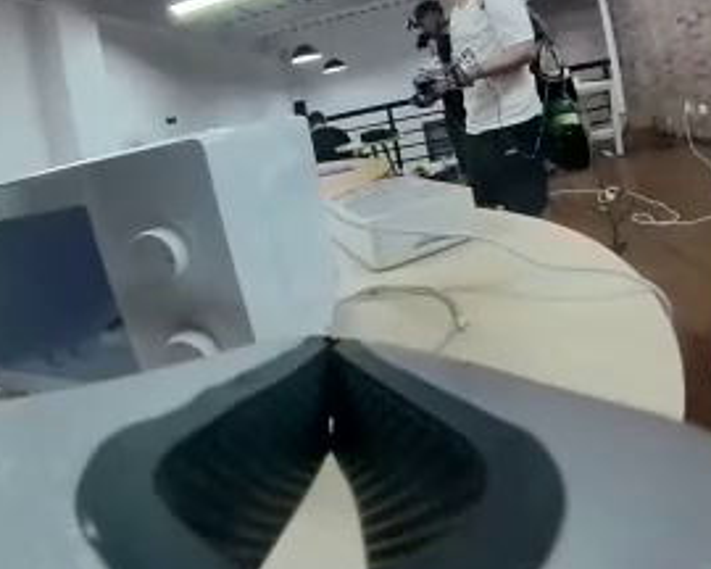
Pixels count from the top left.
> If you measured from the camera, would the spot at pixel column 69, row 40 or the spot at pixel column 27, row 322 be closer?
The spot at pixel column 27, row 322.
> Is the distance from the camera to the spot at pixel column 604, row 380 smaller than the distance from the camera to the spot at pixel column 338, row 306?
Yes.
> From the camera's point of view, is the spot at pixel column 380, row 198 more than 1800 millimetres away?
No.
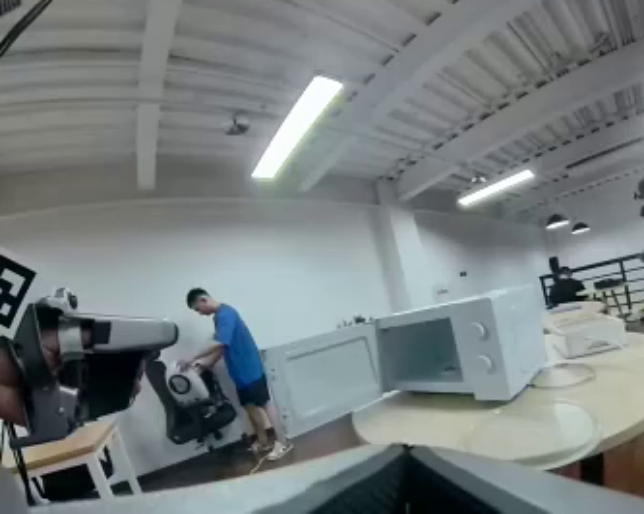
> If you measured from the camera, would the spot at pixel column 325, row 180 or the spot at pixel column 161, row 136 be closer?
The spot at pixel column 161, row 136.
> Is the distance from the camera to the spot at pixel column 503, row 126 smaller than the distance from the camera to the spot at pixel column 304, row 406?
No.
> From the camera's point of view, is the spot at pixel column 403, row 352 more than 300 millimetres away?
Yes.
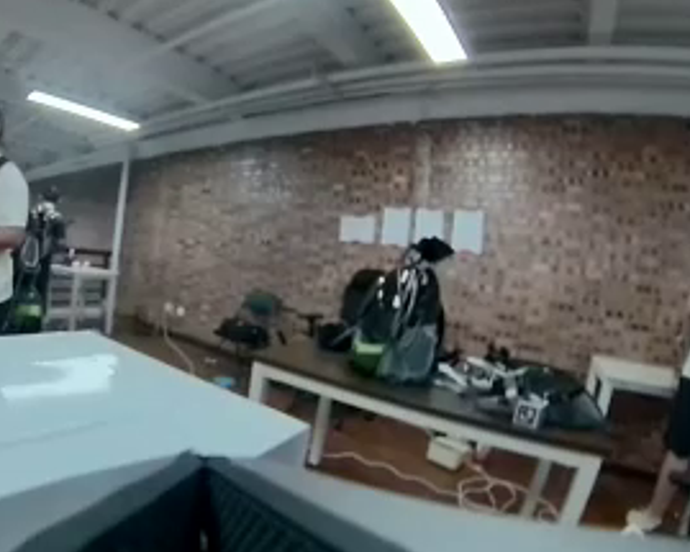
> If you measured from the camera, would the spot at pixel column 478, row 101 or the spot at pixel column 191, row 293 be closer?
The spot at pixel column 478, row 101.
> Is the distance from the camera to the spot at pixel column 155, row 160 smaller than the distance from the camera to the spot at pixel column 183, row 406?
No.
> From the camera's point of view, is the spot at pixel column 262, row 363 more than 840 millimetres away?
Yes.
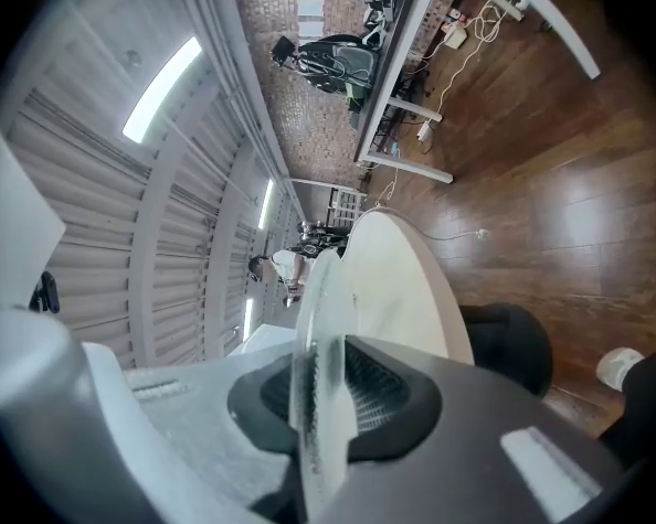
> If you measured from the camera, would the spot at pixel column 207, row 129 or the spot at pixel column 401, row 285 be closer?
The spot at pixel column 401, row 285.
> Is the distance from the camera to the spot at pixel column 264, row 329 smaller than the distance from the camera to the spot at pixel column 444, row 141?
Yes.
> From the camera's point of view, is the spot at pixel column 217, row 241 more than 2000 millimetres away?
Yes.
